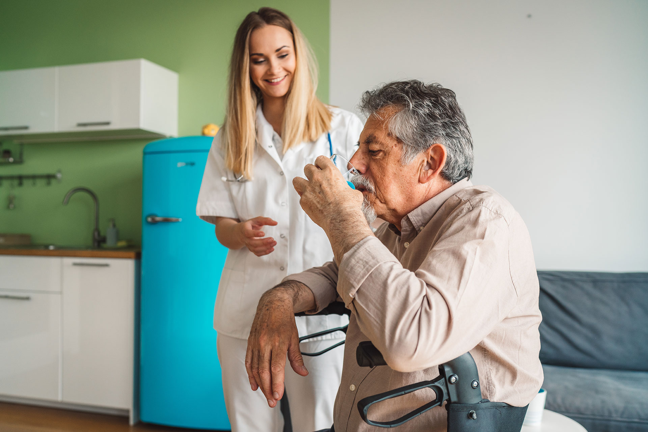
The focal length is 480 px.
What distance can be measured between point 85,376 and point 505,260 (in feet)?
9.51

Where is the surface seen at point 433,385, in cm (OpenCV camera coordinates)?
(17, 27, 75)

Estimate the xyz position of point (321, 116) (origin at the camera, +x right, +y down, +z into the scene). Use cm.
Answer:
(-1, -32, 150)

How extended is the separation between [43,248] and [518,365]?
10.4ft

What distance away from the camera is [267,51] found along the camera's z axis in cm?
147

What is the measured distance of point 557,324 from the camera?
2363 mm

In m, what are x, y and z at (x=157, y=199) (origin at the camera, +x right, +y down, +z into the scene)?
(-0.97, -0.10, 2.77)

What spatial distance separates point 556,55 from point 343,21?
50.2 inches

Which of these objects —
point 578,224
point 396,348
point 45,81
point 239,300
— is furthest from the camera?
point 45,81

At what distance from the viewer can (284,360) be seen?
0.94 meters

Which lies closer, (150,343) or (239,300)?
(239,300)

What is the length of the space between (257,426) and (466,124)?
98cm

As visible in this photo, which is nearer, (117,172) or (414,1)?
(414,1)

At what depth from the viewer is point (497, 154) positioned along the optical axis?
2.79m

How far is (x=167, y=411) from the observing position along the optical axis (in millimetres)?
2725

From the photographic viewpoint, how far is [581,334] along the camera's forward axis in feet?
7.60

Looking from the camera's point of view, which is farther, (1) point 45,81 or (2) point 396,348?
(1) point 45,81

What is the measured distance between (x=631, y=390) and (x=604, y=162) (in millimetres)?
1269

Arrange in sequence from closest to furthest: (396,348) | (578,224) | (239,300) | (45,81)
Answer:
(396,348) → (239,300) → (578,224) → (45,81)

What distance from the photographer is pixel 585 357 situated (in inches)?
90.5

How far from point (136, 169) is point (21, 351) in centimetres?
139

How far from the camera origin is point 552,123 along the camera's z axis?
2.71 m

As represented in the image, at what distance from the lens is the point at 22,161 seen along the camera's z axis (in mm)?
3762
